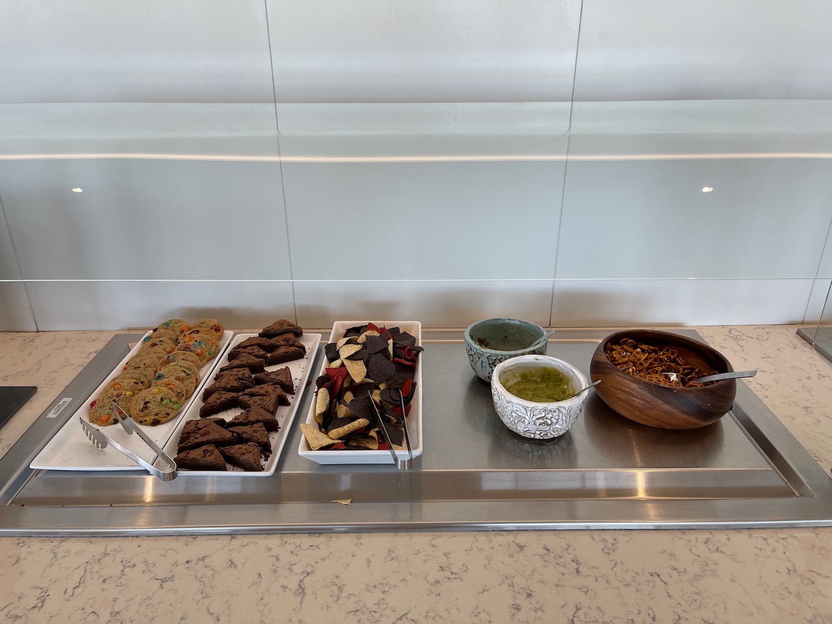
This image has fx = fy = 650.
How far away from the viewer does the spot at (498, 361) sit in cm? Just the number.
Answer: 134
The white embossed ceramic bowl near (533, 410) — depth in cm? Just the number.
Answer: 119
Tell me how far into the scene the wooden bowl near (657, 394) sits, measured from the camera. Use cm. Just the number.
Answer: 121
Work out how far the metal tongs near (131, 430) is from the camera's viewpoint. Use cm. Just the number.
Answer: 125
